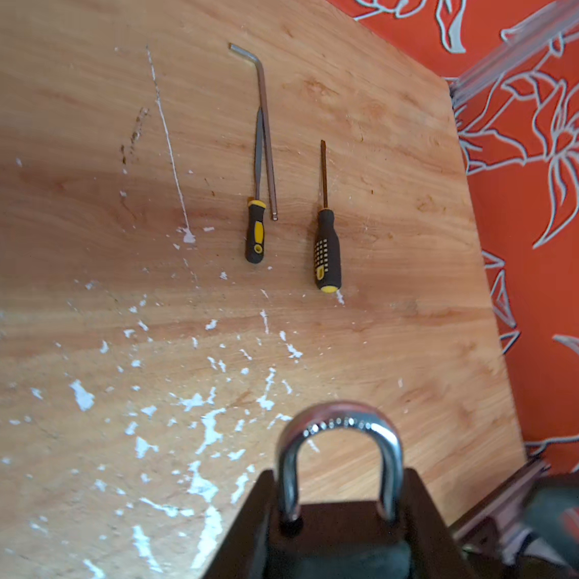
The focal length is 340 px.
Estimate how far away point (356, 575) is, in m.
0.07
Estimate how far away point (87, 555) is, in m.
0.23
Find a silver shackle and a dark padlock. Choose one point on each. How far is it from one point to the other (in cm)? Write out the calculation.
Silver shackle: at (342, 414), depth: about 6.9 cm
Dark padlock: at (338, 549), depth: about 6.6 cm
Offset in the image plane: about 2.4 cm
Depth offset = 6.9 - 6.6 = 0.3 cm
Distance = sqrt(offset in the image plane^2 + depth offset^2) = sqrt(2.4^2 + 0.3^2) = 2.4 cm
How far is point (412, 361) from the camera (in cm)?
47.1
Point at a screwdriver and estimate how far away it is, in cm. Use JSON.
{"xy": [328, 244], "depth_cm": 38.4}
